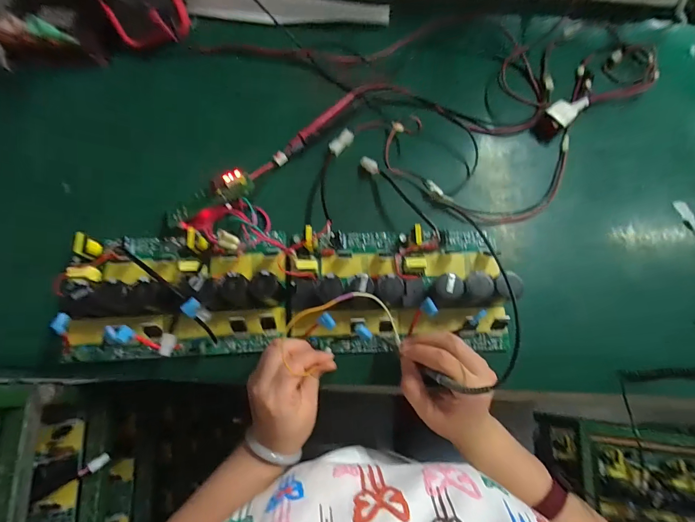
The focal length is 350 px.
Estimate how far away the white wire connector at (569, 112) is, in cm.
46.1
